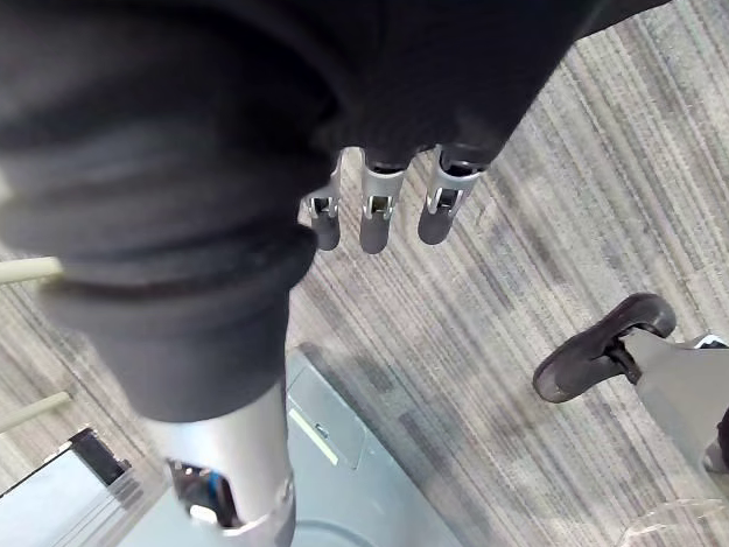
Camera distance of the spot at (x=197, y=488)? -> 68 mm
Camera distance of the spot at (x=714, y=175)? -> 432 mm
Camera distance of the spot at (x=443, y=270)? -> 500 mm
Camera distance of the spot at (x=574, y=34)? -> 59 mm
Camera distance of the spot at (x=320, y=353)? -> 550 mm
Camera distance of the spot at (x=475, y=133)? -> 79 mm
